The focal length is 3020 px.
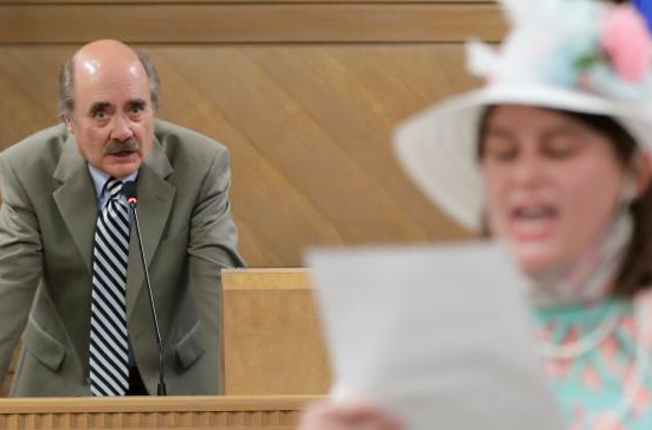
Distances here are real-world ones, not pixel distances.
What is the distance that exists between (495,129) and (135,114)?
209 inches

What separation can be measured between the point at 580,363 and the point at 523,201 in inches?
5.8

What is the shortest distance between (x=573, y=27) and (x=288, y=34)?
331 inches

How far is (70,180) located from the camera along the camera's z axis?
7.77 metres

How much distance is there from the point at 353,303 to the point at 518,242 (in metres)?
0.42

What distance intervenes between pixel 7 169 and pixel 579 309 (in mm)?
5338

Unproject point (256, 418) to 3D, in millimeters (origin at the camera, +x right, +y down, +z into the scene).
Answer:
(-147, 430, 6362)

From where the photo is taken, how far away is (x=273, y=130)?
433 inches

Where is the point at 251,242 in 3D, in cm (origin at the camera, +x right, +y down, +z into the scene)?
(-27, 10, 1096)

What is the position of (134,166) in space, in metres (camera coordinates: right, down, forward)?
(-0.50, -0.13, 7.81)

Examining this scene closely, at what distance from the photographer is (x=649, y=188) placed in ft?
8.92

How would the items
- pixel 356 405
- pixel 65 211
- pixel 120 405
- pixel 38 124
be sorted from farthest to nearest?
pixel 38 124, pixel 65 211, pixel 120 405, pixel 356 405

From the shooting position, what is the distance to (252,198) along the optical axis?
11.0 meters

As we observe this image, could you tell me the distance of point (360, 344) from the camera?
2.21 meters

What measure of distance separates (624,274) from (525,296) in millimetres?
92

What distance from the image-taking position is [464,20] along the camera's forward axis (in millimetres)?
10979

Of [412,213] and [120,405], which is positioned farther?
[412,213]

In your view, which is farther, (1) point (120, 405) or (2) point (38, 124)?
(2) point (38, 124)

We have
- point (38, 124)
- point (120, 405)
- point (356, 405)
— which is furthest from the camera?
point (38, 124)

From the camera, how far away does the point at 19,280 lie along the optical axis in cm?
758

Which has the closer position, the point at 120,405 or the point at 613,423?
the point at 613,423

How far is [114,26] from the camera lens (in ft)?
35.7

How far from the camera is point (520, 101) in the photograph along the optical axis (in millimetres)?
2567
